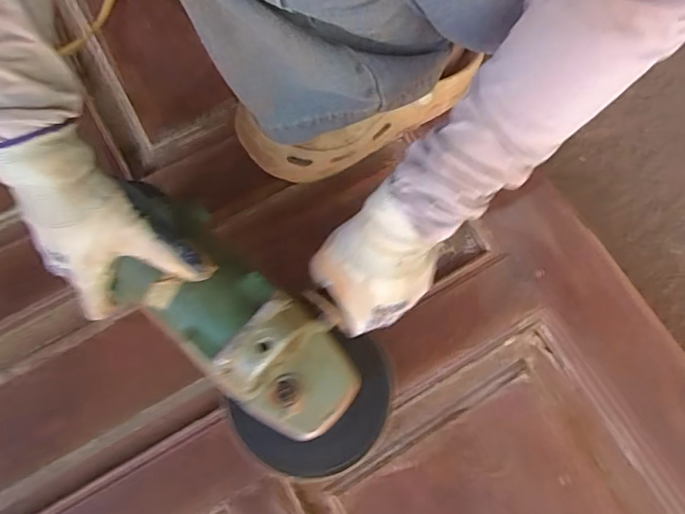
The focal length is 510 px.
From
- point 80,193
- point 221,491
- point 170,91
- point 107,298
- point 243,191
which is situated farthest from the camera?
point 170,91

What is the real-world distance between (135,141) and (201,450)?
1.094 feet

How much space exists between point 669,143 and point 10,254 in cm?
77.9

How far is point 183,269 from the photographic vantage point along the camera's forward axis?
37.0 cm

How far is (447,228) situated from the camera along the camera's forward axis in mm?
352

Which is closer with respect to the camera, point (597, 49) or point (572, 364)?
point (597, 49)

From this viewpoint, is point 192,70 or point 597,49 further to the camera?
point 192,70

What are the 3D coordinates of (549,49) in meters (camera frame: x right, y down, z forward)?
(0.117, -0.117, 0.289)

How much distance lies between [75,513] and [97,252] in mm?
246

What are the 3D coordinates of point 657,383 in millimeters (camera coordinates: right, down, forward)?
(296, 119, 484)

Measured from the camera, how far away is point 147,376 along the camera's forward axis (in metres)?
0.488

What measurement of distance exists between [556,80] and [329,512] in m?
0.393

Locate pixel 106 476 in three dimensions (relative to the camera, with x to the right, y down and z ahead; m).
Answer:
(-0.211, 0.197, 0.461)

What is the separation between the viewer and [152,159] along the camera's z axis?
21.89 inches

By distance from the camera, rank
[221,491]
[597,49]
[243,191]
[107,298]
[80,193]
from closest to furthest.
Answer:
[597,49]
[80,193]
[107,298]
[221,491]
[243,191]

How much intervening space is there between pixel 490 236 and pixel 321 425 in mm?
260

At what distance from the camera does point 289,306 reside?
0.382 m

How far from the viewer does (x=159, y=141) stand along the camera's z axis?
55.9cm

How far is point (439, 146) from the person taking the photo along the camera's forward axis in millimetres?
337

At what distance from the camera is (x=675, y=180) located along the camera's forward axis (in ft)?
2.118

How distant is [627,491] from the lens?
1.535ft

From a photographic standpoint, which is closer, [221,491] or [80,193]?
[80,193]

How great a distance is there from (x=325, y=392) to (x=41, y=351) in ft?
0.953
